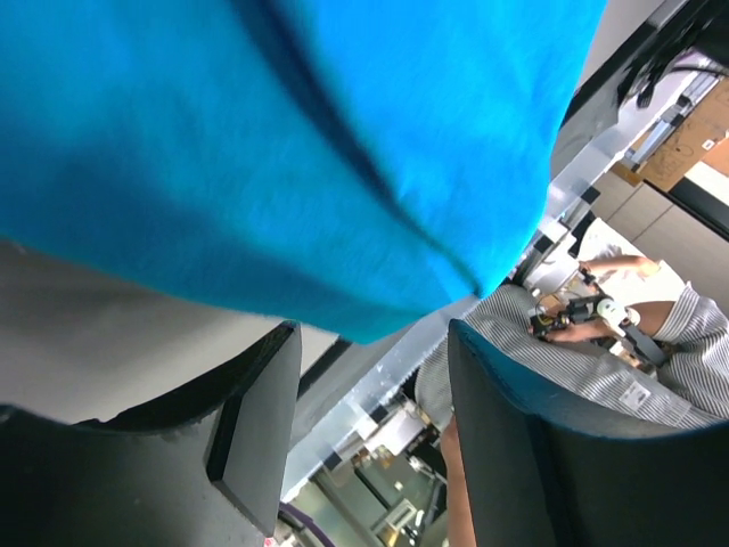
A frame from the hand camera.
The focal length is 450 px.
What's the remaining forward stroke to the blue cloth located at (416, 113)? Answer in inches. 0.2 in
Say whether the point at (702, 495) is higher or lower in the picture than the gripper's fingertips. lower
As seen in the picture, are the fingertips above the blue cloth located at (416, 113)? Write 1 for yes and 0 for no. 0
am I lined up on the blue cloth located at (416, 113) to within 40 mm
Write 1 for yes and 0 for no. 0
